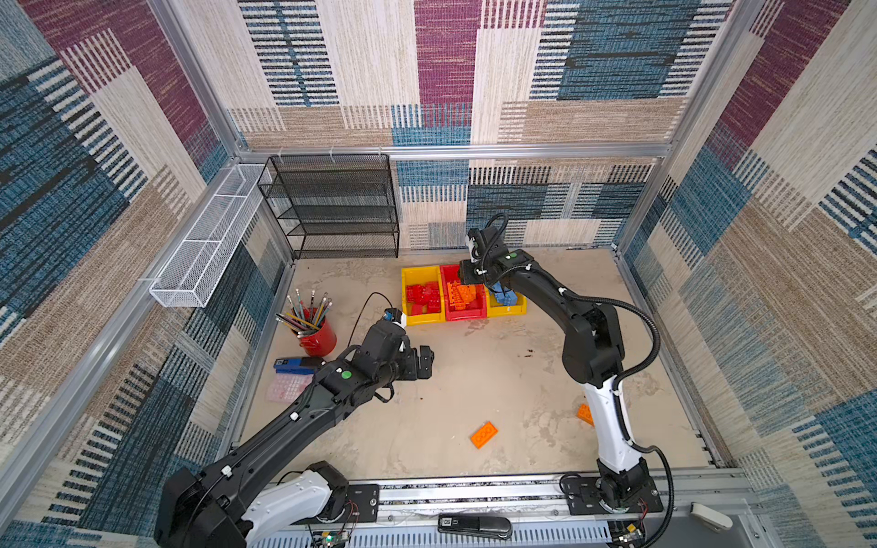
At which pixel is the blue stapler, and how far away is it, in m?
(288, 366), 0.924 m
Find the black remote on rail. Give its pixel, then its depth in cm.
(473, 525), 67.7 cm
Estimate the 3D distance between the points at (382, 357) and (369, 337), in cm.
4.3
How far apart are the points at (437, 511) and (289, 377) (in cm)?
49.6
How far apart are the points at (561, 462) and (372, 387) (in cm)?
51.6
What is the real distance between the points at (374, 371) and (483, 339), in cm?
50.1
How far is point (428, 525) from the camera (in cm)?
72.7
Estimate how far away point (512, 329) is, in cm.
103.2
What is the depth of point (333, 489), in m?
0.635
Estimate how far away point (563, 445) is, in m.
0.823
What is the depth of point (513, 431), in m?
0.841
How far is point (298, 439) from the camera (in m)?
0.471
